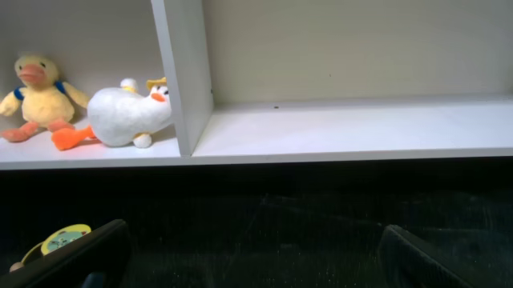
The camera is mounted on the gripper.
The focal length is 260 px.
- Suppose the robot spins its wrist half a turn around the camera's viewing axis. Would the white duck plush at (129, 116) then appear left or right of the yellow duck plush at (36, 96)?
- Left.
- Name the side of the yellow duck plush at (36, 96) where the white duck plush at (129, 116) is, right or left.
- Right.
